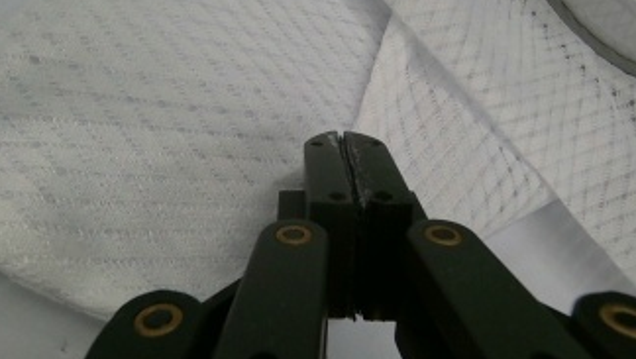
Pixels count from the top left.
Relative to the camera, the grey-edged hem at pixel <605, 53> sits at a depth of 22.5 cm.
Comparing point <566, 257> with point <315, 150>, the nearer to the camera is point <315, 150>.
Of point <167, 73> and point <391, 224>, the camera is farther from point <167, 73>.
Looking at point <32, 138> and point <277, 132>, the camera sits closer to point <32, 138>.
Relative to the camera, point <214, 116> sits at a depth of 14.5 cm.
